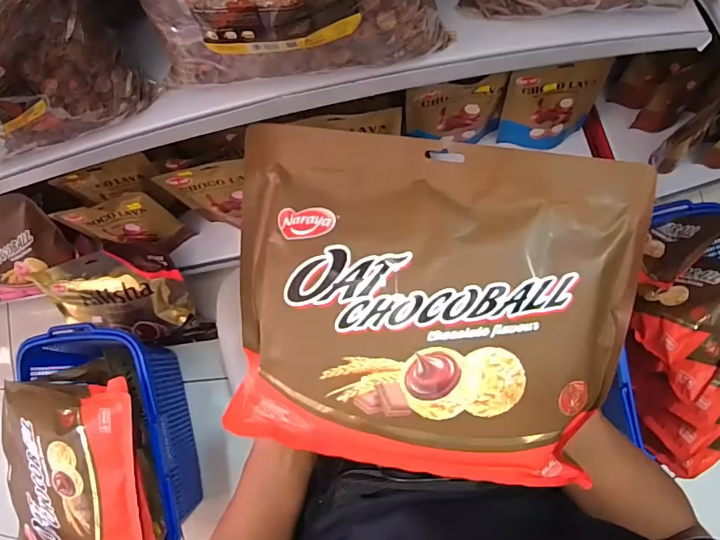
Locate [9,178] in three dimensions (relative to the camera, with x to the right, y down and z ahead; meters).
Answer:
(-0.392, -0.089, 0.447)

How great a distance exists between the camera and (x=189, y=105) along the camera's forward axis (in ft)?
1.386

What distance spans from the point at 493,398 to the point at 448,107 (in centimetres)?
50.4

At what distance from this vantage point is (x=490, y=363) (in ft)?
1.071

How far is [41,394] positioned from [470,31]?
744 millimetres

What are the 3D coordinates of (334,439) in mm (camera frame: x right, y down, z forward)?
(-19, 132, 368)

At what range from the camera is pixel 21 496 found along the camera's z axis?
0.573 meters

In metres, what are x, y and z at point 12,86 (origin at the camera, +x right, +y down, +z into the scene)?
(-0.278, -0.136, 0.303)

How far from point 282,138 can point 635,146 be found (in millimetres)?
768

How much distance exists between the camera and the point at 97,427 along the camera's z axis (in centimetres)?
59.8

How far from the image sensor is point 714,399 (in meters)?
0.617

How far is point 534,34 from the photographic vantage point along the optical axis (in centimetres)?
41.3

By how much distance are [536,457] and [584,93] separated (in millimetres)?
601

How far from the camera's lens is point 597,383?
0.329 meters

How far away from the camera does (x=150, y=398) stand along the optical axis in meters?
0.717

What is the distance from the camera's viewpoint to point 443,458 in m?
0.349

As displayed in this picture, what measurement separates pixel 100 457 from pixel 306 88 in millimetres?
561
